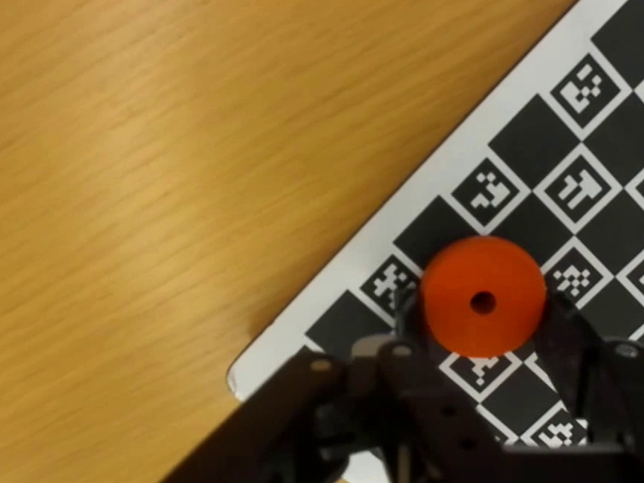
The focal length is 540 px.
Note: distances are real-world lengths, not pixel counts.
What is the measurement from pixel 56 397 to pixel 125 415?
2.5 centimetres

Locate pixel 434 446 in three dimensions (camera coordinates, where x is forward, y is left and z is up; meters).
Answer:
(0.086, -0.018, -0.033)

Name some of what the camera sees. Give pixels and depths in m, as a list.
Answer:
- round orange block [485,291]: 0.156 m

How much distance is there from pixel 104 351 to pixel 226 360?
0.042m

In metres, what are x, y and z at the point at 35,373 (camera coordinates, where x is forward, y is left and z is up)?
(0.204, 0.100, -0.047)

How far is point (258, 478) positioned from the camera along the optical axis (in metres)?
0.088

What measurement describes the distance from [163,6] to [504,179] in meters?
0.111

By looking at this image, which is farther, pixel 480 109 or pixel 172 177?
pixel 172 177

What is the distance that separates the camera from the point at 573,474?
8.5 centimetres

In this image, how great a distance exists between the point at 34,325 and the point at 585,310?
7.27 inches

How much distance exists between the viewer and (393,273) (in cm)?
16.5

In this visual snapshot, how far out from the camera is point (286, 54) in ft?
0.539

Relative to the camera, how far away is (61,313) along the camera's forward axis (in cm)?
19.7

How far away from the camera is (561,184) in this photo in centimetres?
15.6

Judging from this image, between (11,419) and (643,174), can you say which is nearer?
(643,174)

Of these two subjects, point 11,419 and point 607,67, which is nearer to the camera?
point 607,67

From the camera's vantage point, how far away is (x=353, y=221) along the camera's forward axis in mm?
178

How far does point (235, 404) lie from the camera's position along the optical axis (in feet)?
0.664
